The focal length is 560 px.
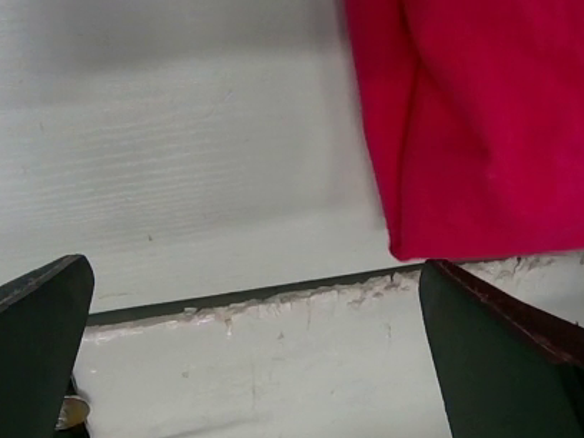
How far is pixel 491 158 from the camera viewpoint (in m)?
0.202

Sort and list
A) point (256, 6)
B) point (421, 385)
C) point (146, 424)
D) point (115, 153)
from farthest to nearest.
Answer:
point (421, 385)
point (146, 424)
point (115, 153)
point (256, 6)

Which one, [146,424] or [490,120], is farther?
[146,424]

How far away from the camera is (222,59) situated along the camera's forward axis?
0.627 feet

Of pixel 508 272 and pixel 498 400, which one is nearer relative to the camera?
pixel 498 400

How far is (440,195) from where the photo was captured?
221 mm

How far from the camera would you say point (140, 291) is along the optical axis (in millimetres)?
252

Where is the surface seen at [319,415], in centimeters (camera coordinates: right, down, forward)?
(1.8, 12.9, 36.9)

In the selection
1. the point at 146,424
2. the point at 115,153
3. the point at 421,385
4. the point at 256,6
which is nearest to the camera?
the point at 256,6

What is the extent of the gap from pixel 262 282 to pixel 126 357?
7.7cm

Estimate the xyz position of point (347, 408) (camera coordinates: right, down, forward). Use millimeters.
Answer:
(36, 125, 373)

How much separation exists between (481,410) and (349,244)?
0.163 m

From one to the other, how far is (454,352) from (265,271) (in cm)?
14.9

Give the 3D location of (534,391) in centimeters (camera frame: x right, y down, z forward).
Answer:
(3.8, 2.7, 8.9)

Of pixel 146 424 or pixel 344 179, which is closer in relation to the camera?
pixel 344 179

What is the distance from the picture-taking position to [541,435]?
0.087 meters

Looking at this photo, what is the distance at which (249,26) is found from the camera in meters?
0.186

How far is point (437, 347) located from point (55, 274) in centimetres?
9.2

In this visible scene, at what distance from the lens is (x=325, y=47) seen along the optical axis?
20.0 centimetres

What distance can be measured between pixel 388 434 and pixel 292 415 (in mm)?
95

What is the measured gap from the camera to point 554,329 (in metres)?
0.095

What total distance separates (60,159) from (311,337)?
0.554 feet

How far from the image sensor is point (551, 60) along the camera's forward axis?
0.620 ft
